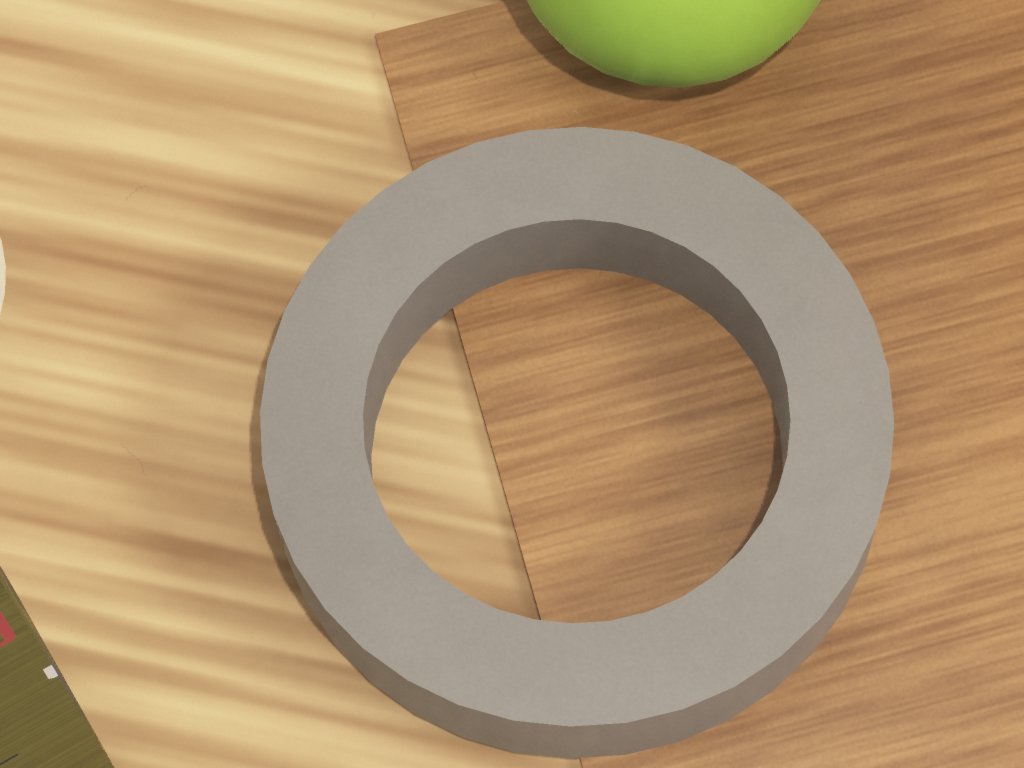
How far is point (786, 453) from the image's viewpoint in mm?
578

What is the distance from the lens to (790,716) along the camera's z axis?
57.9 centimetres

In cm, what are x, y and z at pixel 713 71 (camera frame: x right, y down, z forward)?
(3.7, -5.7, 59.4)

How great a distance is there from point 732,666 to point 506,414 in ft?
0.235

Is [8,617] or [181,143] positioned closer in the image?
[8,617]

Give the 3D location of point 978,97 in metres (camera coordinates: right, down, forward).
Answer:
(0.089, -0.055, 0.620)

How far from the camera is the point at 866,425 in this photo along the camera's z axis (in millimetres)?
572

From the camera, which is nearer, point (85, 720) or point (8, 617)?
point (8, 617)

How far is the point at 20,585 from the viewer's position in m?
0.594

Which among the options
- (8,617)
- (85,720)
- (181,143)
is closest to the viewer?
(8,617)

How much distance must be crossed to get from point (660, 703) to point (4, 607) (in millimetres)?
130

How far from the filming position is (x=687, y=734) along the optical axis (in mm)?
576

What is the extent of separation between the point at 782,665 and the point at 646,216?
8.5 cm

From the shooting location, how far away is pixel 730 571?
564 mm

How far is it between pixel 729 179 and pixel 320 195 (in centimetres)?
8.2

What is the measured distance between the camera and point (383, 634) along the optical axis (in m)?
0.561

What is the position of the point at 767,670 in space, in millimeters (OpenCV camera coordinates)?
(44, 50, 562)

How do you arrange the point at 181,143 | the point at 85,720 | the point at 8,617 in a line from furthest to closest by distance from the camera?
the point at 181,143
the point at 85,720
the point at 8,617

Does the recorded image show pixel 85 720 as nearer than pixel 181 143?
Yes

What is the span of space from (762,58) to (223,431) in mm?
122

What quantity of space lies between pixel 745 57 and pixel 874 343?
5.9 centimetres

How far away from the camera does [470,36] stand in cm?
62.6

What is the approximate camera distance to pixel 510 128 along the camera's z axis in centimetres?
62.0
